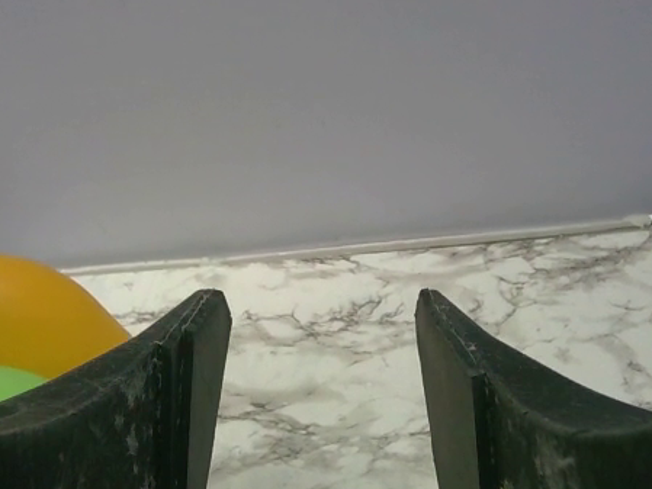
[request] What's the distance to the surface at x=202, y=190 from the camera position in centimetres?
[reply] 65.2 cm
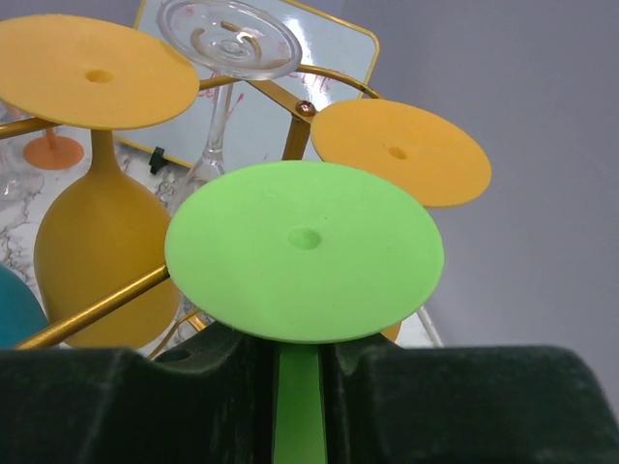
[request] What's the distance to the surface at x=129, y=131 from the camera position in centimetres?
[reply] 56.6 cm
